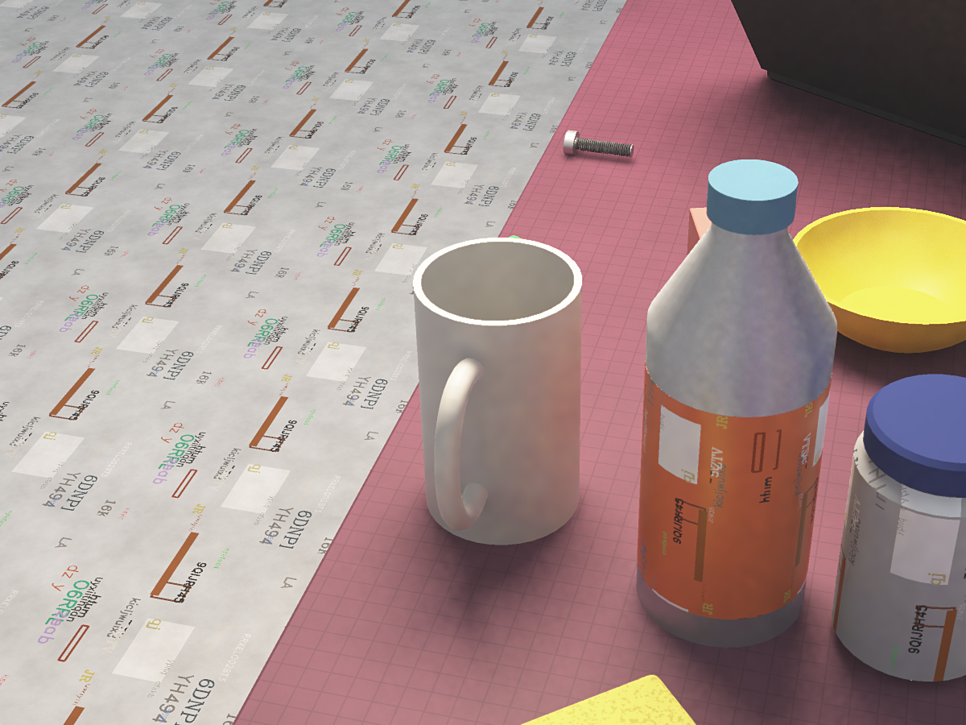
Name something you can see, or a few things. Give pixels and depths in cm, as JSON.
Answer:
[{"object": "bowl", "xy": [891, 275], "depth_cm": 80.5}, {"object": "bolt", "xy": [593, 146], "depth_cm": 93.7}]

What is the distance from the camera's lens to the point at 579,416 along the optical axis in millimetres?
643

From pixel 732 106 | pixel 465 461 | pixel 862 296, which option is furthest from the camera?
pixel 732 106

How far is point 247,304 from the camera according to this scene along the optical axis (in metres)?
2.097

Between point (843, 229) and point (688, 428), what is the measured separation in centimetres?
29.9

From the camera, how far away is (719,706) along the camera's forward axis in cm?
57.1

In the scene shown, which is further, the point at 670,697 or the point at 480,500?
the point at 480,500

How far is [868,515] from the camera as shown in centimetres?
54.7

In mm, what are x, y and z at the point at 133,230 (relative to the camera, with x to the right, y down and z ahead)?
(-519, -195, 2277)

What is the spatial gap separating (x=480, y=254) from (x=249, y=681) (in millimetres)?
971

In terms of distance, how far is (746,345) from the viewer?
1.713 ft

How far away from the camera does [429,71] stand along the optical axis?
2732 millimetres

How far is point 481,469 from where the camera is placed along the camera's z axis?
627mm

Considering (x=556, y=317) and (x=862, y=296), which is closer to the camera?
(x=556, y=317)

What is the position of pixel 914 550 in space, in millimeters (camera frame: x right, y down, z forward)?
(151, 66, 538)

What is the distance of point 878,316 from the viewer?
720 millimetres

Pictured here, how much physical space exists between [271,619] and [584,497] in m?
0.972

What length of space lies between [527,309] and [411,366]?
4.304ft
